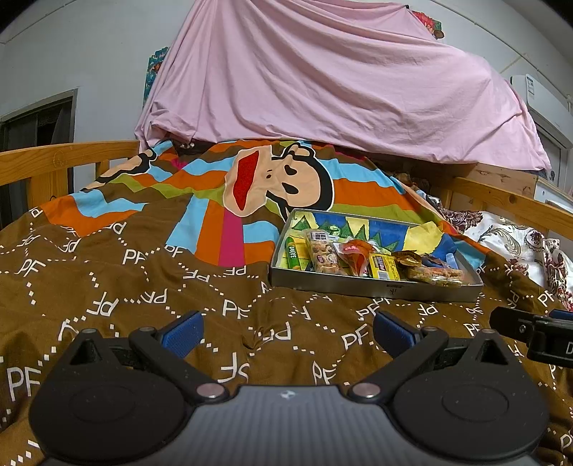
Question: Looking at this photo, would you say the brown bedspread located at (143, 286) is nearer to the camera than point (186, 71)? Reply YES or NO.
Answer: YES.

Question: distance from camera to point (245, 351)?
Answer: 9 inches.

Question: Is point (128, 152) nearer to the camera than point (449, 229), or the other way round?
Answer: Point (449, 229).

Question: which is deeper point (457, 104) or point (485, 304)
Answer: Point (457, 104).

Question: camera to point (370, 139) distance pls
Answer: 31 inches.

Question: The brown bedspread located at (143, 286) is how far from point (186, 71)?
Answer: 37 inches.

